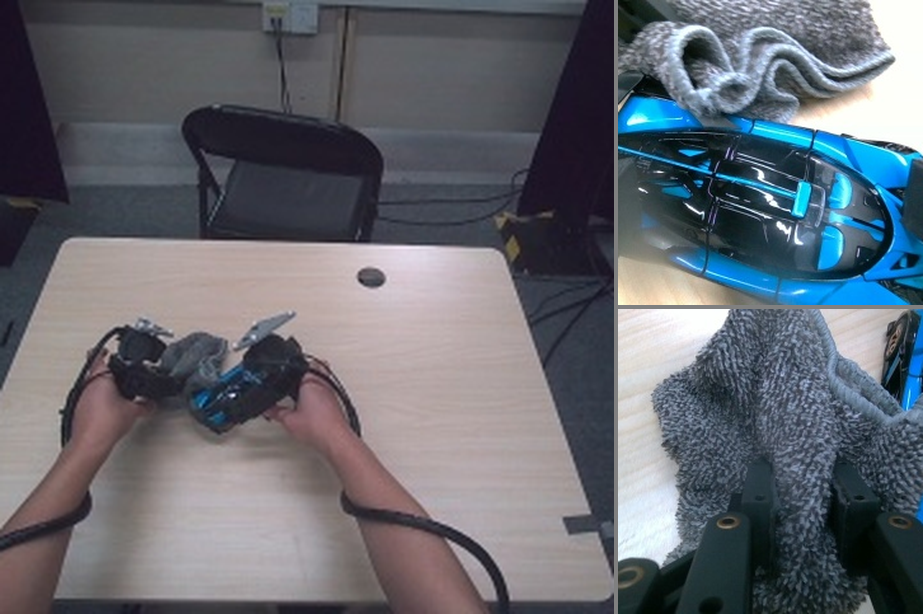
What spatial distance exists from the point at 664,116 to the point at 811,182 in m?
0.062

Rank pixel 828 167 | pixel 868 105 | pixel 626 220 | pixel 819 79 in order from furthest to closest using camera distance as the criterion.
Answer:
1. pixel 868 105
2. pixel 819 79
3. pixel 828 167
4. pixel 626 220

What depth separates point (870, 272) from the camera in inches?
3.56

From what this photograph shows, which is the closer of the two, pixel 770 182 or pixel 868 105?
pixel 770 182

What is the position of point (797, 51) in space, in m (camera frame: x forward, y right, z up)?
(0.115, 0.011, 0.042)

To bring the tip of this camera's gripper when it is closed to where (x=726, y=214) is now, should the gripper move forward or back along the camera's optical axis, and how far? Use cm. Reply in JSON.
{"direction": "back", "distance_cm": 2.5}

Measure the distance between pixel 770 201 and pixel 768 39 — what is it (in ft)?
0.217

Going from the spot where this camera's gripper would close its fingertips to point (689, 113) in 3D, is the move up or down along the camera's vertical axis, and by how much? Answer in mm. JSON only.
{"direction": "up", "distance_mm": 22}

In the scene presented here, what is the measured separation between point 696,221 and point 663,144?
0.033m

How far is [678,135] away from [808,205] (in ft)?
0.177

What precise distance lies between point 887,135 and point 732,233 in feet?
0.298

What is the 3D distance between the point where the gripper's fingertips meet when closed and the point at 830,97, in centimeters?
5.8

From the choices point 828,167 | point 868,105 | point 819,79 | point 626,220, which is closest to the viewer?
point 626,220

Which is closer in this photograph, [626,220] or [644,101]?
[626,220]

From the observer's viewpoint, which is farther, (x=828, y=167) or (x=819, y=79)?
(x=819, y=79)

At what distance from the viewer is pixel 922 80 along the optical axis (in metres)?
0.152

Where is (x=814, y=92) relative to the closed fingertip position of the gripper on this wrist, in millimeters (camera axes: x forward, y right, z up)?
(18, 21, 34)

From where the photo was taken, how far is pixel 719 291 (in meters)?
0.106

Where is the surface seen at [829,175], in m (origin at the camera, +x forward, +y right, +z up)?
(0.101, 0.021, -0.008)

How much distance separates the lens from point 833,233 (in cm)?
9.4

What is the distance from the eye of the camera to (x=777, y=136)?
0.353 ft

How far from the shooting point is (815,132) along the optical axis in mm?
111

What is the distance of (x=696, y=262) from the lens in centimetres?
8.8

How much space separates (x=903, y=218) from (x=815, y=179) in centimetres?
3.1

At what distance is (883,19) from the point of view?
6.77 inches

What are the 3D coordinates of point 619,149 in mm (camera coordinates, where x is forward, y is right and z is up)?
(98, -56, 1)

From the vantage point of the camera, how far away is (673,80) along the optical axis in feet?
0.288
